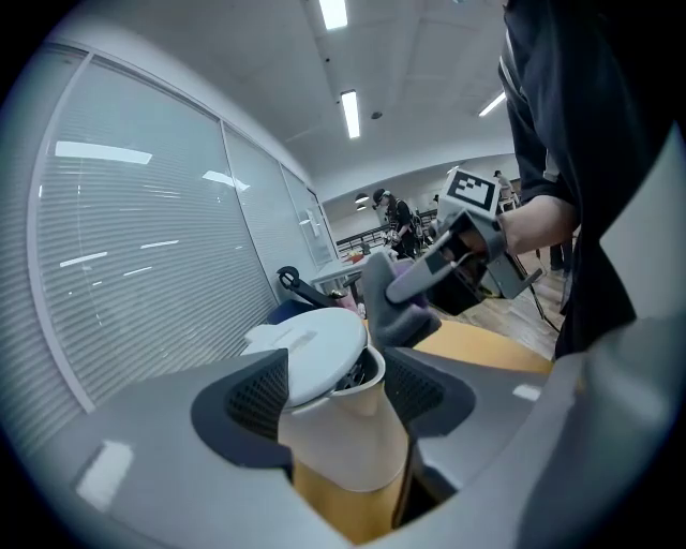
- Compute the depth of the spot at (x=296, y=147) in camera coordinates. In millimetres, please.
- Depth: 3040 mm.
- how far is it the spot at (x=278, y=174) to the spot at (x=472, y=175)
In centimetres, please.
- About 230.6 cm apart.
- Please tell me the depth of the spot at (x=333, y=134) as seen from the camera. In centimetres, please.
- Its depth is about 298.7 cm.
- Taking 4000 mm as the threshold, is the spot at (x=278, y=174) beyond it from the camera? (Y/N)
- N
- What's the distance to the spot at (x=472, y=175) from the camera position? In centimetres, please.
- It's 14.4 cm away.
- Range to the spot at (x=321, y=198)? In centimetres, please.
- I'd estimate 415.0 cm.
